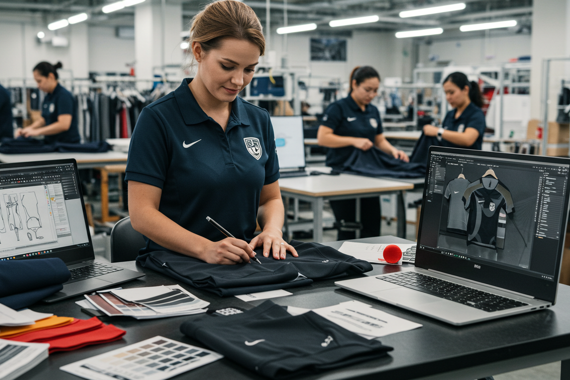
[INFO] far object the orange fabric swatch at (33,327) vs the stylus pen: the stylus pen
[INFO] far object the open laptop at (482,238) vs pixel (377,155): pixel (377,155)
[INFO] estimated depth of the laptop keyboard at (452,291): 1.68 meters
